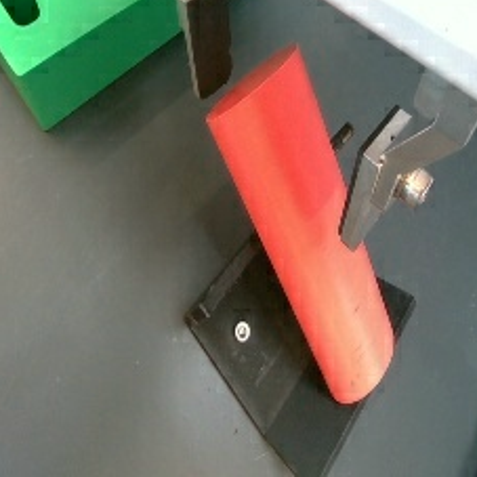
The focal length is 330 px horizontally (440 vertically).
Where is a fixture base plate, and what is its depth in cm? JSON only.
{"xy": [261, 339], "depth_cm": 22.1}
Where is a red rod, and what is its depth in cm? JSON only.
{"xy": [297, 209], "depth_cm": 15.4}
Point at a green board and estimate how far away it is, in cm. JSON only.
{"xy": [78, 34], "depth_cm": 18.3}
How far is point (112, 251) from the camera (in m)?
0.21
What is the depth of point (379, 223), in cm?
28.2
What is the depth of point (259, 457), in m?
0.21
